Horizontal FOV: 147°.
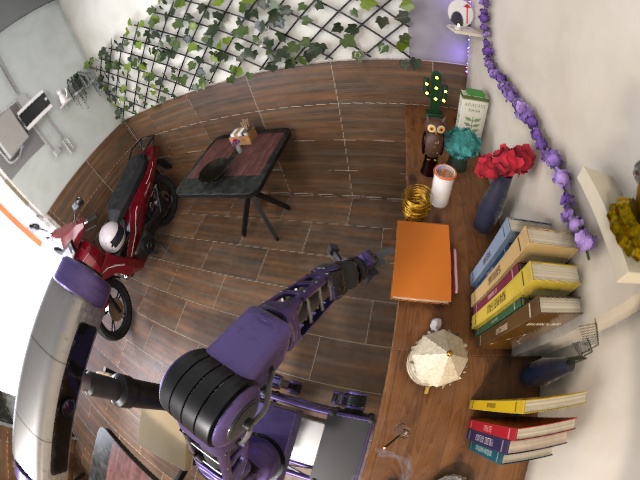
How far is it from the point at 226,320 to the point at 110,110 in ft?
7.94

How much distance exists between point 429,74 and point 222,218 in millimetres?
2168

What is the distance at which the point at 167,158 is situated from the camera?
2298mm

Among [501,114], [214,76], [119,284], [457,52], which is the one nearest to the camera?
[501,114]

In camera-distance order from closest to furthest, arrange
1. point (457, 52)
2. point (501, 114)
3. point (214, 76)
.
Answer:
point (501, 114)
point (457, 52)
point (214, 76)

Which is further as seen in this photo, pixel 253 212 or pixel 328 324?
pixel 253 212

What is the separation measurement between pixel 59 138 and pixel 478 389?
10.342 feet

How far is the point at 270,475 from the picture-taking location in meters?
0.40

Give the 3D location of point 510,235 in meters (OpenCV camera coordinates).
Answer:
(0.428, -0.010, 0.449)

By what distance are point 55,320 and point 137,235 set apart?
7.466ft

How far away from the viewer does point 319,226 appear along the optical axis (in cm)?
207.7

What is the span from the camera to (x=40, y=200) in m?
1.15

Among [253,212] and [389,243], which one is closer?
[389,243]

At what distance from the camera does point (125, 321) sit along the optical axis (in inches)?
70.51

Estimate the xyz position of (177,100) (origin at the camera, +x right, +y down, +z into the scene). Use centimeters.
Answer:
(-119.4, -116.9, 163.1)

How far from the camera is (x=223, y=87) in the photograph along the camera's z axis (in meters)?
1.50

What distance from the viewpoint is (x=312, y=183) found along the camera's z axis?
2.19 m

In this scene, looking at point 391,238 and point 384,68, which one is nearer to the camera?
point 384,68

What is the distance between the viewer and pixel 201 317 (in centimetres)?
179.6

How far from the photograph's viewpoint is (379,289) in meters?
1.67

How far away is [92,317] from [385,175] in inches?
77.79

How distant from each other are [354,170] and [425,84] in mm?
985

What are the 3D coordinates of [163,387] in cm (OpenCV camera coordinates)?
(-15.5, 14.6, 18.3)
